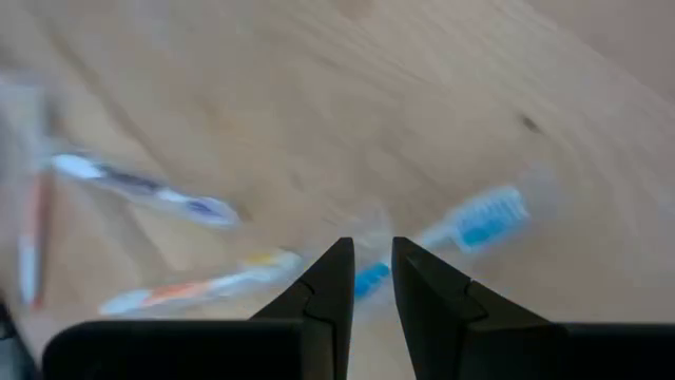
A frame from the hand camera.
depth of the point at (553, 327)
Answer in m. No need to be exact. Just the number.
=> 0.04
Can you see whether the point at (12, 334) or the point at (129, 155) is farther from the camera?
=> point at (12, 334)
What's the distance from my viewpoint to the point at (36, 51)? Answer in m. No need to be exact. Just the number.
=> 0.28
